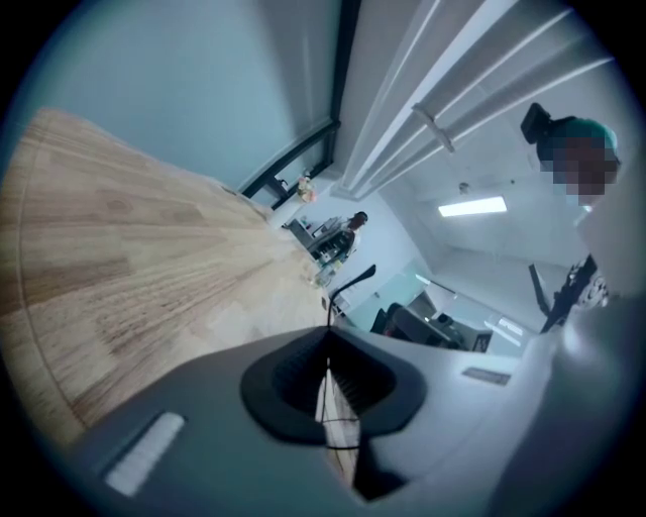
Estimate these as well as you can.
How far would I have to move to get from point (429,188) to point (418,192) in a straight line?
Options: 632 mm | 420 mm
420 mm

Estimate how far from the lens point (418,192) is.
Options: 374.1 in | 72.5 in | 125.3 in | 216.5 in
125.3 in

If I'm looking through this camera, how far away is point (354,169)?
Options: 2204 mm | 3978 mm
2204 mm

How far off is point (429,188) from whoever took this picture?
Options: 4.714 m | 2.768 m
2.768 m

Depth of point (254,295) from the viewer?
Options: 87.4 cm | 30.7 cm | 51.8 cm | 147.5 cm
30.7 cm

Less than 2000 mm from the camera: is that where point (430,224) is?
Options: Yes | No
No

